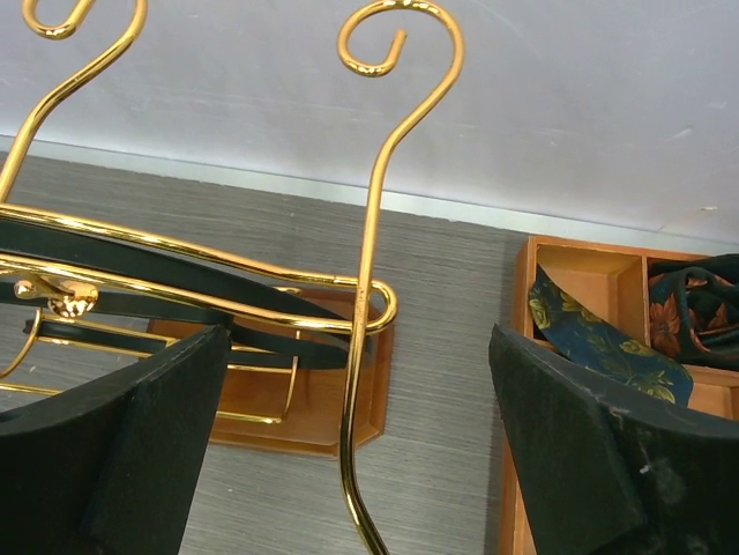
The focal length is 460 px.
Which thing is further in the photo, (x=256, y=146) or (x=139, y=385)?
(x=256, y=146)

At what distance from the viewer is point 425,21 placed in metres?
0.265

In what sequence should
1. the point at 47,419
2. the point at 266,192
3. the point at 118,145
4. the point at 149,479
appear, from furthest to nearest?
the point at 118,145 → the point at 266,192 → the point at 149,479 → the point at 47,419

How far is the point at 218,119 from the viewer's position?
403 mm

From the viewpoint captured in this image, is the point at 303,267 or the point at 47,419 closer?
the point at 47,419

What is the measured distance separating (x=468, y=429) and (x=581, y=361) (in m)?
0.107

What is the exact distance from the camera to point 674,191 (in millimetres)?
359

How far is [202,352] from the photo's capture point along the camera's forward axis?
127mm

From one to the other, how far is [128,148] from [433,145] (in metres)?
0.325

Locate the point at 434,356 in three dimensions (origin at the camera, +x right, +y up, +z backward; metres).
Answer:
(0.060, -0.062, -0.382)

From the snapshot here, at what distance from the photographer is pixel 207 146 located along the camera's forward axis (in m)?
0.449

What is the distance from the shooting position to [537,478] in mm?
108

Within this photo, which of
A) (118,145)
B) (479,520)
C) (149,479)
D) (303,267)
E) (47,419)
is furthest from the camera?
(118,145)

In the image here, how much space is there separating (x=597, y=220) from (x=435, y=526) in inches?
11.95

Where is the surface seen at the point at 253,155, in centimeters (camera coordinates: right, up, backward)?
(-10.9, 12.6, -44.8)

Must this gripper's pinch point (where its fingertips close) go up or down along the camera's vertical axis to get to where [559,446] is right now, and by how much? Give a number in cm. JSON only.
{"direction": "down", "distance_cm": 1.7}

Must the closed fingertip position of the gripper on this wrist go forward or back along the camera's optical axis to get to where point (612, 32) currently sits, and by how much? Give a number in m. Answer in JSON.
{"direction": "forward", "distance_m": 0.097}

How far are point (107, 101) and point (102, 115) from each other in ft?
0.104

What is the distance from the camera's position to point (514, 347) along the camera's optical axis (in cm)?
12.5

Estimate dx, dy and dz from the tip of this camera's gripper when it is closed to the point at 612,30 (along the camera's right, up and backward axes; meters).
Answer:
(0.139, 0.156, -0.096)

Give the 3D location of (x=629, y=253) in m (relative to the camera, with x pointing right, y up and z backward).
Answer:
(0.207, 0.022, -0.348)

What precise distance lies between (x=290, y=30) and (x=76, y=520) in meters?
0.299

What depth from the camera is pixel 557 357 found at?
0.111m

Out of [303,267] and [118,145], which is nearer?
[303,267]

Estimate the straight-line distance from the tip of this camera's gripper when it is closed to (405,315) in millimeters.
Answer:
250

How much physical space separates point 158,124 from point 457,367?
356 millimetres

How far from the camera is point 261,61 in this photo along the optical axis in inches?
12.80
